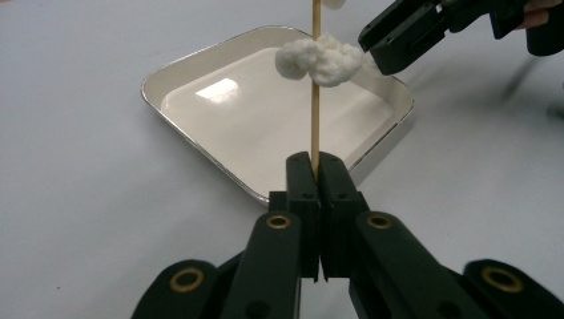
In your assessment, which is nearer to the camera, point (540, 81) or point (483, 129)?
point (483, 129)

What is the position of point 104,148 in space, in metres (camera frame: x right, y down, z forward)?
(-0.110, -0.007, 0.177)

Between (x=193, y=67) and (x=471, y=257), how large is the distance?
219mm

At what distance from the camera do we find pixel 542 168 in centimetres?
19.6

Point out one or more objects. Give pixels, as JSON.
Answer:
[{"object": "wooden skewer", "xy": [315, 118]}]

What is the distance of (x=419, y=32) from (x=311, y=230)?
148mm

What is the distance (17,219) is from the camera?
0.14 meters

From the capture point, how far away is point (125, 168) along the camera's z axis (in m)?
0.17

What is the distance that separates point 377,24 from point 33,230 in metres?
0.22

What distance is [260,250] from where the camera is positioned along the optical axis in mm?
61

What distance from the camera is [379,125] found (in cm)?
20.7

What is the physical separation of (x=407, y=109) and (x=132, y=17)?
0.912 feet

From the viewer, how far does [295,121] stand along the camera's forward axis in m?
0.20

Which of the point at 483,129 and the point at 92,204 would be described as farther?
the point at 483,129

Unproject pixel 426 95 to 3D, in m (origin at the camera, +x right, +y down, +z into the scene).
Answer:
(0.122, -0.055, 0.243)

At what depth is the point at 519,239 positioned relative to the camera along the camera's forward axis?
15.7cm

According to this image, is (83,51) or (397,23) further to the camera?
(83,51)

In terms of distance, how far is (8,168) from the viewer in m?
0.16
